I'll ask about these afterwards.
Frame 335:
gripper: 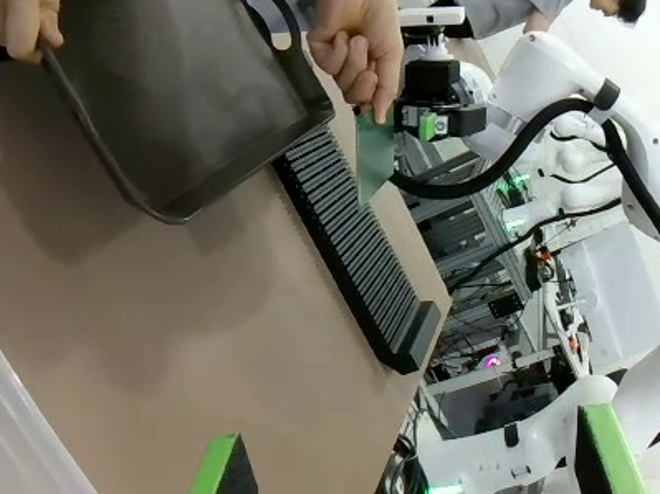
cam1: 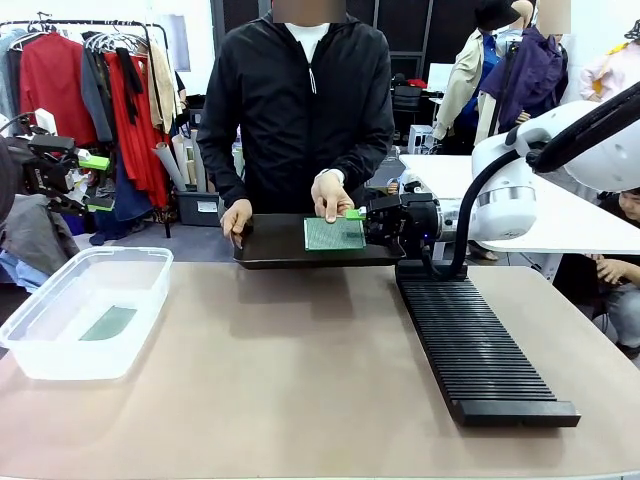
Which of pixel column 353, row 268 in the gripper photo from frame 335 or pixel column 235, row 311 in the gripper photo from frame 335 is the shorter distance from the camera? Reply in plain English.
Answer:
It looks like pixel column 235, row 311 in the gripper photo from frame 335 is nearer.
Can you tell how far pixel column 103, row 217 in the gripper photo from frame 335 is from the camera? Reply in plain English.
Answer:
Around 49.7 cm.
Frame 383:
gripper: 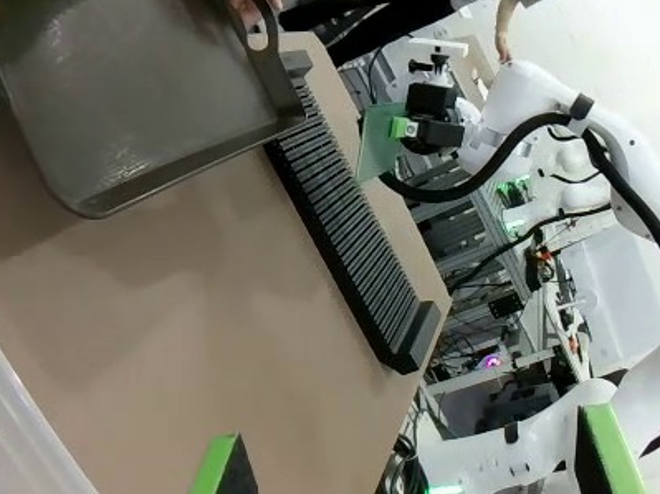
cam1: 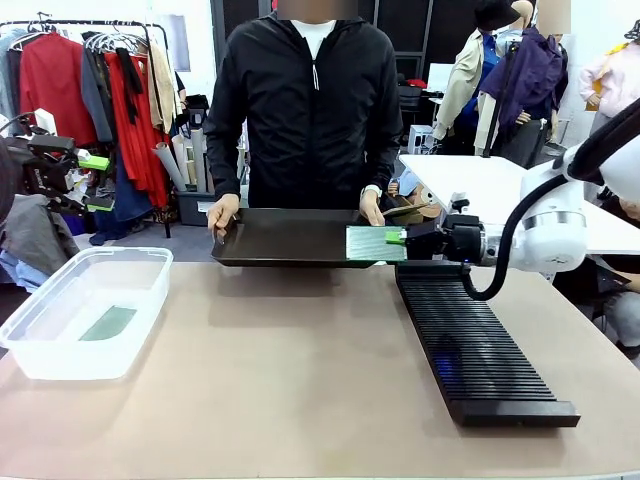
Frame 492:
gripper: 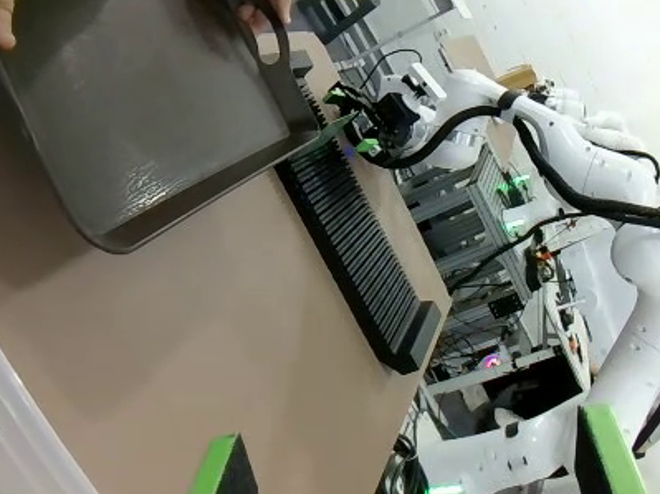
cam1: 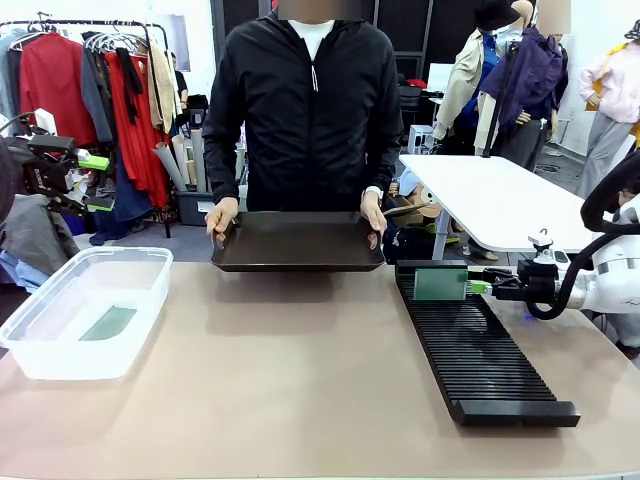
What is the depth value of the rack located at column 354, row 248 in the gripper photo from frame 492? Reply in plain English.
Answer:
84.8 cm, roughly.
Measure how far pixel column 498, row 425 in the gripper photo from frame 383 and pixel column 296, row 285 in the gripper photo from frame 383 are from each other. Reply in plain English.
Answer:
Best guess: 303.1 cm.
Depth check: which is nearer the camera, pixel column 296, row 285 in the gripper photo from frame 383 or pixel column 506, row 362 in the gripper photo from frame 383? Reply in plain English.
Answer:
Pixel column 296, row 285 in the gripper photo from frame 383 sits closer.
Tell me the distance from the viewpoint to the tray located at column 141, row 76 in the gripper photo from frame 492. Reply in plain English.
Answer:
It's 51.1 cm away.
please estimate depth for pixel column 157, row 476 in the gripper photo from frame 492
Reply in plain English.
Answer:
Depth: 44.0 cm.
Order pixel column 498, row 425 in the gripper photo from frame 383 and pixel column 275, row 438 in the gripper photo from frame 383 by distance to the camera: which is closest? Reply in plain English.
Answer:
The nearer one is pixel column 275, row 438 in the gripper photo from frame 383.
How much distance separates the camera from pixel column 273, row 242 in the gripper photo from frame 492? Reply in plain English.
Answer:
71.5 cm from the camera.
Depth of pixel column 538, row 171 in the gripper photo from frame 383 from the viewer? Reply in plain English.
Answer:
Maybe 320.9 cm.
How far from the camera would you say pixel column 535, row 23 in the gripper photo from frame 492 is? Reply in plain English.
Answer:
Approximately 374.3 cm.
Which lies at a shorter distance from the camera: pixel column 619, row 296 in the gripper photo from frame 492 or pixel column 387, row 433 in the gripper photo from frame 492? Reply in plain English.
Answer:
Pixel column 387, row 433 in the gripper photo from frame 492 is nearer.
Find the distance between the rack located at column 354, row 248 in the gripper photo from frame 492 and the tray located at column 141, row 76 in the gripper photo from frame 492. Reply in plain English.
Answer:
approx 42.5 cm
